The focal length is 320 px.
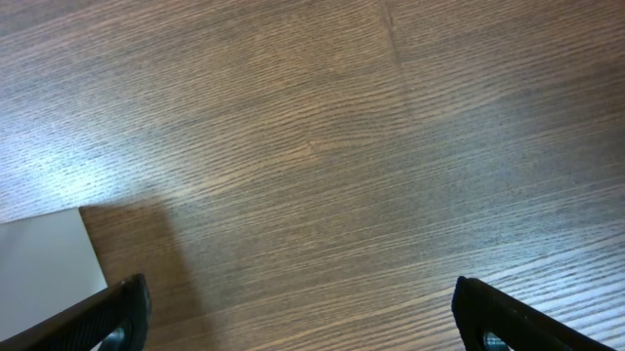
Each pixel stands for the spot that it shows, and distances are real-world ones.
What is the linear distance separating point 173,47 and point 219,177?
0.098 meters

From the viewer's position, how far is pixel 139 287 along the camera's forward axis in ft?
0.288

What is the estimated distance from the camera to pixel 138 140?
0.743ft

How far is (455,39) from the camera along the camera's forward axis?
22.2 centimetres

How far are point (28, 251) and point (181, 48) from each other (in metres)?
0.157

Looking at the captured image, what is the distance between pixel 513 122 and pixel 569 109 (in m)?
0.041

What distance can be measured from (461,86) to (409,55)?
4.3 cm

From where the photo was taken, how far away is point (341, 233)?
9.04 inches

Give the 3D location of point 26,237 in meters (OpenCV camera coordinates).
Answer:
(-0.164, 0.037, 0.182)

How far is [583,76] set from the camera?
0.223 meters

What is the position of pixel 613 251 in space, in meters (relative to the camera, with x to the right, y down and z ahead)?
(0.221, 0.056, 0.229)

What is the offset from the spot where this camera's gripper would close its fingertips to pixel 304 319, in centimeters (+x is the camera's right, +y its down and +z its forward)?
(-0.4, 7.2, 13.8)

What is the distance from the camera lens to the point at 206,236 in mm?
230

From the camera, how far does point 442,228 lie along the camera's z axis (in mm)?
229

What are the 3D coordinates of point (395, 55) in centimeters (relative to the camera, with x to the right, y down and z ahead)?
(6.0, -8.4, 22.3)

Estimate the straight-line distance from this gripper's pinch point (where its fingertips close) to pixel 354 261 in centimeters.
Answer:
14.3

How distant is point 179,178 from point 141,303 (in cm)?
15.0

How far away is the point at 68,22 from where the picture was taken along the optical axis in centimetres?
22.2

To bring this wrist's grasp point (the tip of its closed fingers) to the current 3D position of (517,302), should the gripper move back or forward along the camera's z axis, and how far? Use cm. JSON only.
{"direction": "back", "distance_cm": 2.1}

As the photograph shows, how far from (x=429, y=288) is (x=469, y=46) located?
17.6cm

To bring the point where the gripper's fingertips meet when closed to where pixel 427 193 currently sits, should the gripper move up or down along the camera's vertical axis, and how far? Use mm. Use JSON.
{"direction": "up", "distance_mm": 21}

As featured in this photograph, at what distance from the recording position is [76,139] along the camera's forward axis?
0.227 meters
